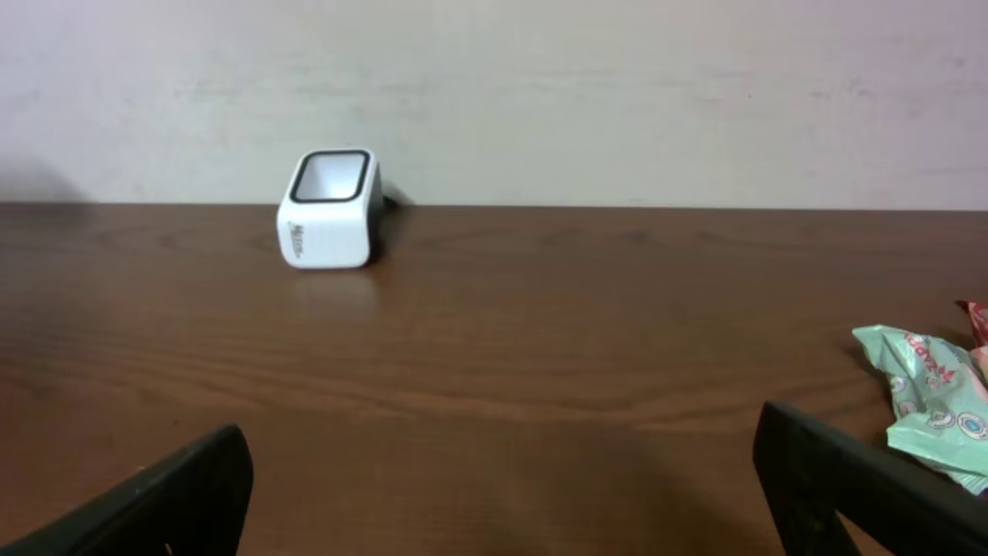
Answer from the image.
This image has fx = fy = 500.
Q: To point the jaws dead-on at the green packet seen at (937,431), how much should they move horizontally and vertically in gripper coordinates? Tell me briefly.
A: It's 24.0 cm right and 11.6 cm down.
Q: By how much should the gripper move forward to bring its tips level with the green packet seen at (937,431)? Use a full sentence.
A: Moving straight along its axis, the tool tip reaches the level of the green packet seen at (937,431) after 13.8 cm.
